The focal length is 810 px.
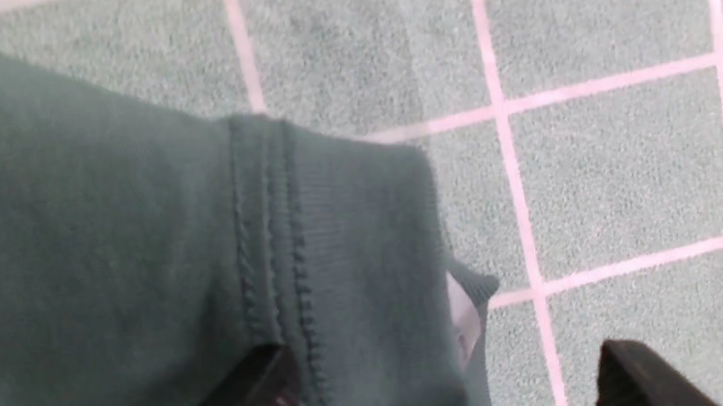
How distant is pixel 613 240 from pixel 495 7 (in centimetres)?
5.5

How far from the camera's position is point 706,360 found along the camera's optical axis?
0.582ft

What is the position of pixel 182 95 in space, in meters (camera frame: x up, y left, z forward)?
(0.020, 0.034, 0.158)

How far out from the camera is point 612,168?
16.9cm

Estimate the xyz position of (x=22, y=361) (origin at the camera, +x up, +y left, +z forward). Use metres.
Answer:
(-0.029, 0.062, 0.156)

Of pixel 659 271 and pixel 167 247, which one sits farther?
pixel 659 271

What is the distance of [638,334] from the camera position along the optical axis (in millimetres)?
175

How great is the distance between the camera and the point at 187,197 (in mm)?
151

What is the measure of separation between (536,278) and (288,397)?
0.079 meters

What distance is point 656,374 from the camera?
0.100 metres

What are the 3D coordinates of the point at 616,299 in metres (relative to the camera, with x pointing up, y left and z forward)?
(-0.021, -0.055, 0.173)

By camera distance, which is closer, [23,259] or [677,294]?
[23,259]

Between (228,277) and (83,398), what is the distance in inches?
1.43

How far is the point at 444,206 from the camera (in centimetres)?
16.6

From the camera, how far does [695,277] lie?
0.573 feet

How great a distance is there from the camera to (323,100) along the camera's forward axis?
161 mm

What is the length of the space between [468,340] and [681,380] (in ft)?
0.241

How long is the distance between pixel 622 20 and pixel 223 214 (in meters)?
0.090

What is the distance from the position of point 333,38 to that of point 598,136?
0.193 feet

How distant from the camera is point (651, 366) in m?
0.102

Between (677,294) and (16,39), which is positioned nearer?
(16,39)
